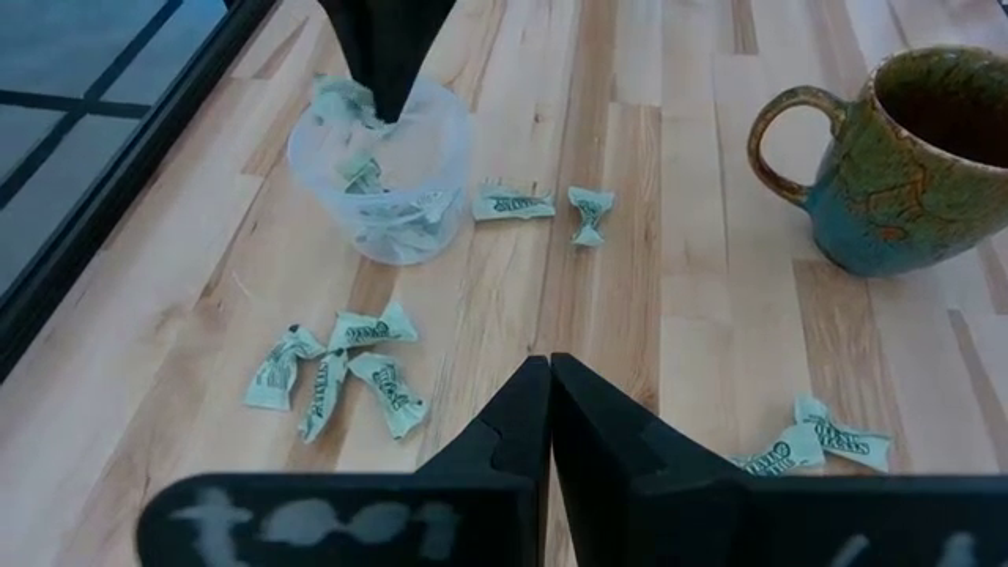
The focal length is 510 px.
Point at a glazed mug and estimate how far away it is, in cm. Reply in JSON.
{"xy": [898, 150], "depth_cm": 25.1}
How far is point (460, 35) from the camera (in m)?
0.489
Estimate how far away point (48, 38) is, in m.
2.009
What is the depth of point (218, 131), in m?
0.427
